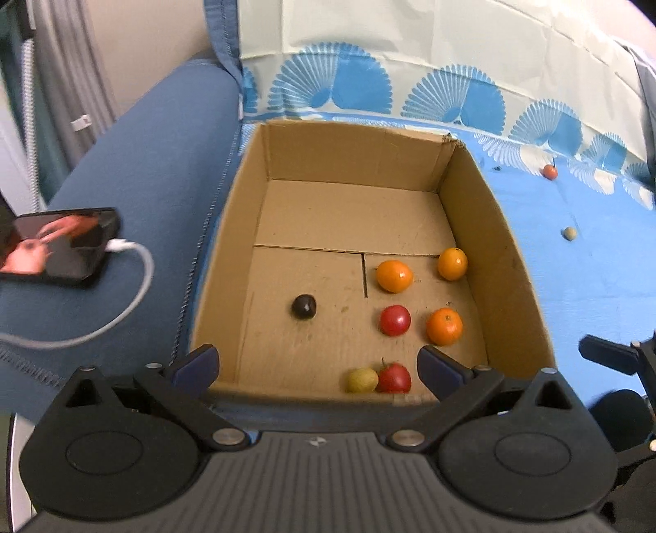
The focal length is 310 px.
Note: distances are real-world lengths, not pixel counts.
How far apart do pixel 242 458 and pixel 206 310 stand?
6.82 inches

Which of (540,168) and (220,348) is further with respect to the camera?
(540,168)

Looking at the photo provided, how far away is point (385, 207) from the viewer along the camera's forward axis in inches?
16.49

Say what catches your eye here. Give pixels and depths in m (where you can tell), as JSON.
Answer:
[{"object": "phone", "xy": [53, 246]}, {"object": "yellow-green fruit", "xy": [362, 380], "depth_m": 0.258}, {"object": "patterned blue cloth", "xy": [595, 279]}, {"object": "white cable", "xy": [140, 295]}, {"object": "cardboard box", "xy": [230, 263], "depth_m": 0.274}]

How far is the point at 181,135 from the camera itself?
1.114ft

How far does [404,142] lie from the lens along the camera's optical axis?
1.235 ft

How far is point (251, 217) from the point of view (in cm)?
35.3

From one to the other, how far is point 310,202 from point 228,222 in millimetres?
175

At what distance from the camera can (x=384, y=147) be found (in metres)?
0.386

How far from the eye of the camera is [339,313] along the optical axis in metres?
0.322

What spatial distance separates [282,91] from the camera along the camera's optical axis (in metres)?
0.539

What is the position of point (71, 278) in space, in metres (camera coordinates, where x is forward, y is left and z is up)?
(0.174, 0.188, -0.003)

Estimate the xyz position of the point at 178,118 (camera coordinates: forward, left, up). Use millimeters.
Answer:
(356, 201, 221)

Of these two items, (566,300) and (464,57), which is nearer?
(566,300)

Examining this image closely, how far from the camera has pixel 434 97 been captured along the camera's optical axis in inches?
21.89

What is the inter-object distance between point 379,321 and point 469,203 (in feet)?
0.642

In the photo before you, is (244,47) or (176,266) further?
(244,47)

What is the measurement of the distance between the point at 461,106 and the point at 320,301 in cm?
57.5
